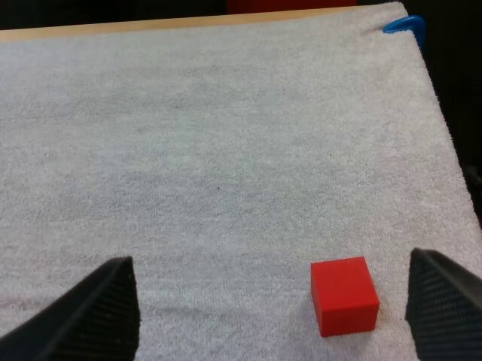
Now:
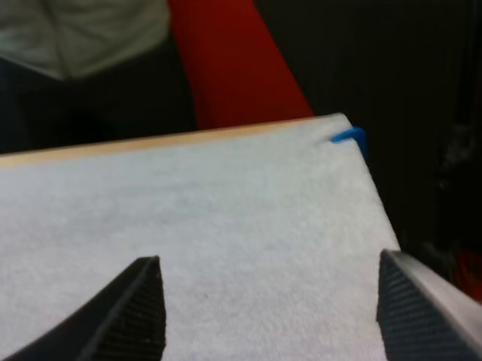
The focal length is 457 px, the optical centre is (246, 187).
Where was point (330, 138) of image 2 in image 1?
[381, 27]
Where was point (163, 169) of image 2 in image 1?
[181, 51]
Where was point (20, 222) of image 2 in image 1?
[17, 96]
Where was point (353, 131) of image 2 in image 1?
[410, 20]
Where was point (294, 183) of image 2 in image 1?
[333, 74]
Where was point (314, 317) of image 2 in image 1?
[344, 221]
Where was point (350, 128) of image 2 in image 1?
[406, 16]
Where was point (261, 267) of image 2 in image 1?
[286, 162]
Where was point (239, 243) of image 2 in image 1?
[262, 135]
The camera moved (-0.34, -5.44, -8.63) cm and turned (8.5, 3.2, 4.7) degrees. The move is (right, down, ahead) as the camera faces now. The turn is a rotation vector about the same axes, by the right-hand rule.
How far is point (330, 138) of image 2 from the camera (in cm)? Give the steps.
Match in image 1: (381, 27)
Lens distortion: small
With the camera's turn undone = (381, 27) rotated by (-8.5, -3.2, -4.7) degrees = (339, 93)
Shift in y = 93 - 138 = -45 px
Pixels from centre = 93 - 187 = -94 px
Depth = (focal length * move down - pixels from centre * move ahead) / shift = (457 * (-5.44) - (-94) * (-8.63)) / (-45) = (-2486.08 - 811.22) / (-45) = -3297.3 / (-45) = 73.3 cm
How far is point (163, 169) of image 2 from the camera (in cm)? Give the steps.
Match in image 1: (181, 51)
Lens distortion: small
With the camera's turn undone = (181, 51) rotated by (-8.5, -3.2, -4.7) degrees = (149, 128)
Shift in y = 128 - 169 = -41 px
Pixels from centre = 128 - 187 = -59 px
Depth = (focal length * move down - pixels from centre * move ahead) / shift = (457 * (-5.44) - (-59) * (-8.63)) / (-41) = (-2486.08 - 509.17) / (-41) = -2995.25 / (-41) = 73.1 cm
